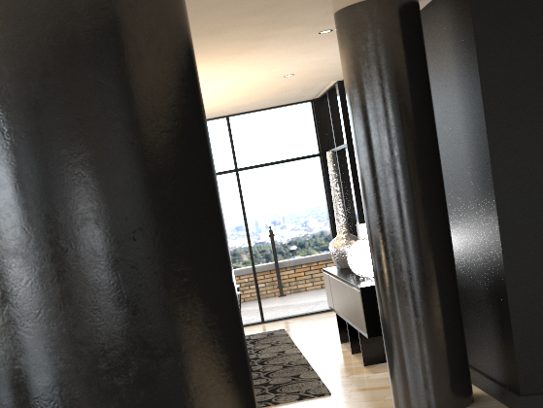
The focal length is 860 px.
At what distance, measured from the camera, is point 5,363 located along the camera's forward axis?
204 centimetres

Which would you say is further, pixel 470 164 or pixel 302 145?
pixel 302 145

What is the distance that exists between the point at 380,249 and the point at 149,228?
3.82 meters

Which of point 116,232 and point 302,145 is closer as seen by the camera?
point 116,232

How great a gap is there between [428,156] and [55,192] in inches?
158

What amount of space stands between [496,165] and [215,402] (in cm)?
359

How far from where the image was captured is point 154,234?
219cm

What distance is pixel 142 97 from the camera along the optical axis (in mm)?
2214

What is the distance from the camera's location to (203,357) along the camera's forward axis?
2250 mm

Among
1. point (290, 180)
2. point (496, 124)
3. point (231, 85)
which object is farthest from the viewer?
point (290, 180)

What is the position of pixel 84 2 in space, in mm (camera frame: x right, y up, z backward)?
(-452, 481, -2143)

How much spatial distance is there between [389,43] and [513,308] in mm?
1847

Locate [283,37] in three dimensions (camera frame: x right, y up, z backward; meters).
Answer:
(0.08, 1.18, -6.46)

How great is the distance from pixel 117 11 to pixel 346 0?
3.61m

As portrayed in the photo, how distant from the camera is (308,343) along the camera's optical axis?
9.28 meters

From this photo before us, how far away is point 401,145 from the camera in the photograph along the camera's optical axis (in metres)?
5.72

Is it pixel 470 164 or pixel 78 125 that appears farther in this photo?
pixel 470 164

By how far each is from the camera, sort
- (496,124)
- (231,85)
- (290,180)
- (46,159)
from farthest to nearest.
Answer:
(290,180) → (231,85) → (496,124) → (46,159)

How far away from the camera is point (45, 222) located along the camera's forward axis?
2.06 m

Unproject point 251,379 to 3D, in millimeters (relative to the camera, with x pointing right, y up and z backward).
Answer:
(-58, -507, -2456)

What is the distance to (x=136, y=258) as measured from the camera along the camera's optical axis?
2151 millimetres

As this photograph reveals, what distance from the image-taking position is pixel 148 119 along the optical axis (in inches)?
87.3

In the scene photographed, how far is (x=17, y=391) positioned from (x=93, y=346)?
0.71ft
